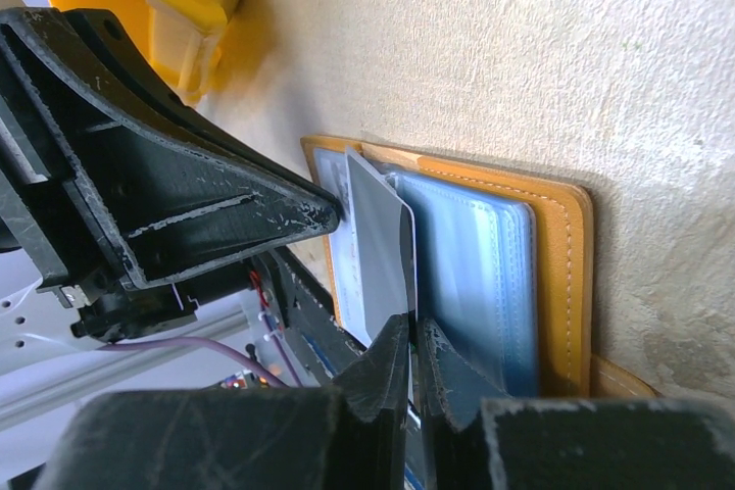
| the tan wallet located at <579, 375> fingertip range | 6 cm |
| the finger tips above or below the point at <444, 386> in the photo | Above |
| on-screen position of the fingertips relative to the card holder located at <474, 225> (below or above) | Below |
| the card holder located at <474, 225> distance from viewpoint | 11 cm |
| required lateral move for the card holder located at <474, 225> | Right |
